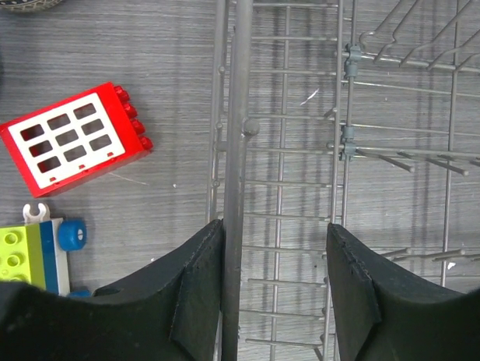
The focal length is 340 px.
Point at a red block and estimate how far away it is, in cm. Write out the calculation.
Pixel: (73, 140)
Edges: (60, 102), (92, 178)
Size in pixels = √((92 − 60)² + (178 − 102)²) = 82 px
Physical size ≈ 6.6 cm
Depth = focal length × physical size ÷ size in pixels = 340 × 6.6 ÷ 82 = 27.4 cm
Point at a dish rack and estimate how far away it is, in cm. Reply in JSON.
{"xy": [410, 126], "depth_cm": 36.0}
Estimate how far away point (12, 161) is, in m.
0.29
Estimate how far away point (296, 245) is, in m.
0.34
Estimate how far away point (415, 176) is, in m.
0.36
